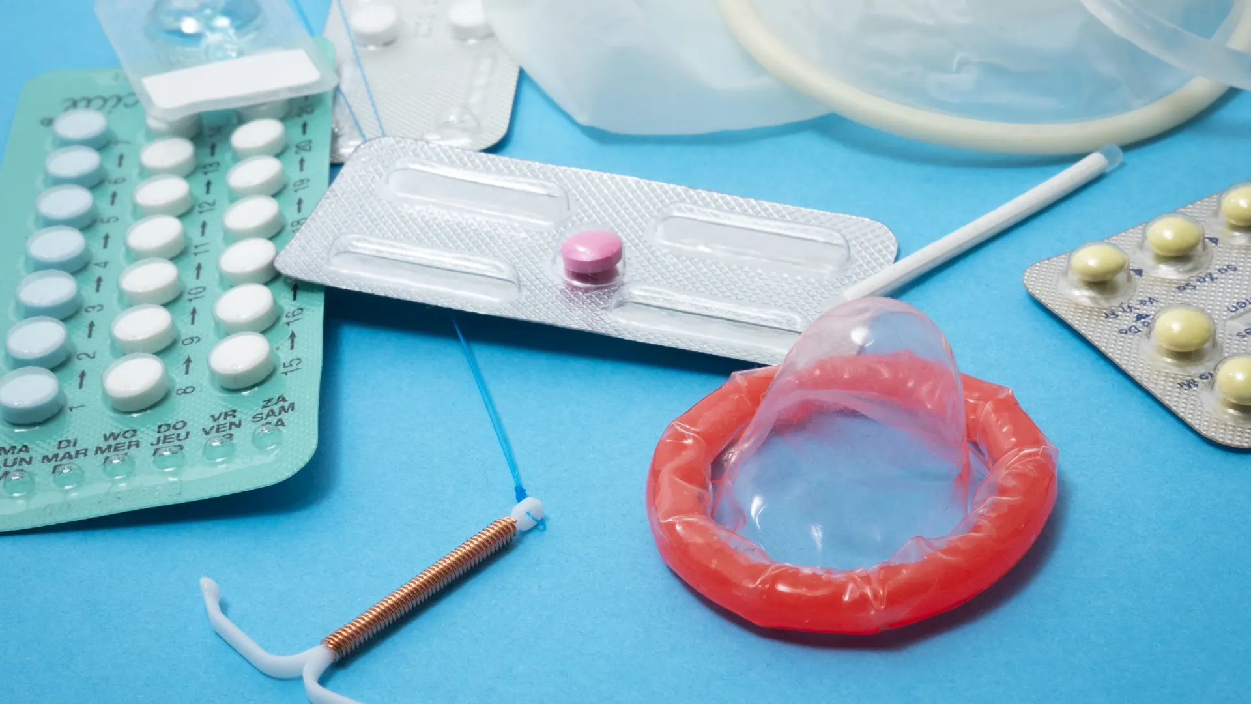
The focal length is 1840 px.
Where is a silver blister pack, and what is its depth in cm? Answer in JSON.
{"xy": [552, 212], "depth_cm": 21.8}
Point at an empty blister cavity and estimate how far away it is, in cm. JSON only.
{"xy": [752, 240], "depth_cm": 21.4}
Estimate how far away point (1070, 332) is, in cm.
20.8
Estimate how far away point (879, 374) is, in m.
0.189
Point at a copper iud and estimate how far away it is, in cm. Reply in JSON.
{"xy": [375, 611], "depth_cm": 18.0}
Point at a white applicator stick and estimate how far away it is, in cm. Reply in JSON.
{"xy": [986, 224], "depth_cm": 21.8}
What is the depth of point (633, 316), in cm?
20.5
